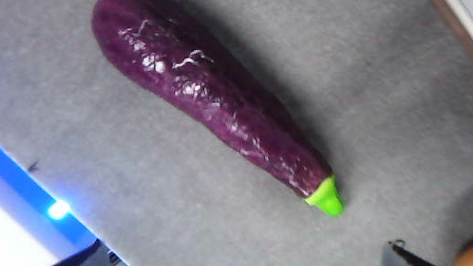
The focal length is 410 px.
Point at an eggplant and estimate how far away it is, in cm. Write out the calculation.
Position in the image: (149, 37)
Edges: (97, 1), (327, 163)
Span in the image = √((327 - 97)² + (163 - 1)²) = 281 px
Actual span ≈ 14.2 cm
Depth = focal length × actual span / span in the image = 410 × 14.2 / 281 = 20.7 cm
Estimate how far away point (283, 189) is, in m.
0.252
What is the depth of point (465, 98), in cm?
23.3
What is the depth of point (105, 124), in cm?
24.3
